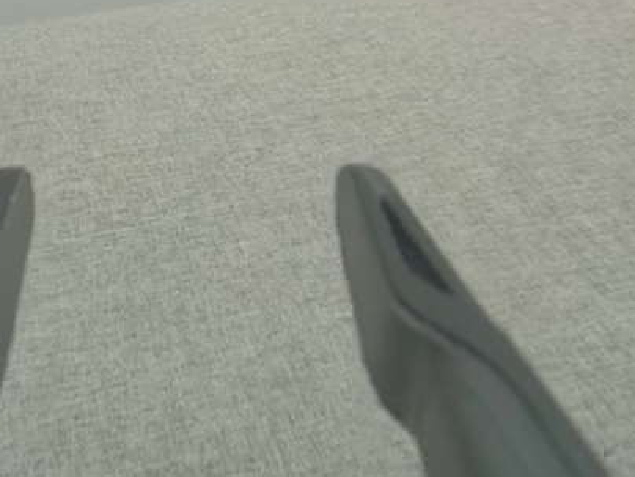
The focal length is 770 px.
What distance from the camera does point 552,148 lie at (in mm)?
254

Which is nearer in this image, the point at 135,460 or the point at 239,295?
the point at 135,460

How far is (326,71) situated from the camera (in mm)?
282

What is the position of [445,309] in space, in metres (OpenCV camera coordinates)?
(0.013, 0.007, 0.086)

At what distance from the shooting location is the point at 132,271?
198mm

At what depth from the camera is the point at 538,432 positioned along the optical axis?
75mm

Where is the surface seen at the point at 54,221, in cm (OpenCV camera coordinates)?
(-7.3, -0.4, 20.9)

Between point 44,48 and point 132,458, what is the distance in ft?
0.65

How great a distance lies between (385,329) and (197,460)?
0.287 feet

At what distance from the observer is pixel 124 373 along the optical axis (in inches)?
6.92

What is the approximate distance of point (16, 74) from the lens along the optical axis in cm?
27.4

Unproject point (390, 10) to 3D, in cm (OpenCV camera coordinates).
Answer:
(3.2, -9.9, 33.6)

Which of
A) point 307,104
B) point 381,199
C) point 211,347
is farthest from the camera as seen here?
point 307,104

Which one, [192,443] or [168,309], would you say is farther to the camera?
[168,309]

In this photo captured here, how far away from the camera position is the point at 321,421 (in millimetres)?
173

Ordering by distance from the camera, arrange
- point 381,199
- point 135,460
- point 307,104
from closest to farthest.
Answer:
point 381,199 → point 135,460 → point 307,104

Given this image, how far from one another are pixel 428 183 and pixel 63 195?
107mm

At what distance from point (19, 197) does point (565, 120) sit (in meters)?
0.21

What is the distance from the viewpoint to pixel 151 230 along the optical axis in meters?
0.21

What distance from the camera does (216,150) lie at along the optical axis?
0.24 metres

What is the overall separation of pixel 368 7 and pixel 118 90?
129 millimetres

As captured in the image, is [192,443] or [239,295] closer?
[192,443]

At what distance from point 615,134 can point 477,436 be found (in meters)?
0.21
